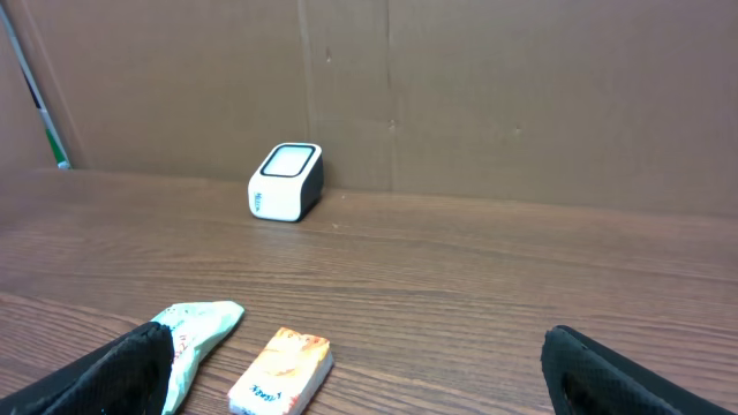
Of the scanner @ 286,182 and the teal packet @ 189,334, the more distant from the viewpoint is the scanner.
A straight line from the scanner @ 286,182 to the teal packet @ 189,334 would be 27.3 cm long.
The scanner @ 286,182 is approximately 11.8 cm in width.
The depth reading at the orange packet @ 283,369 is 28.7 cm.
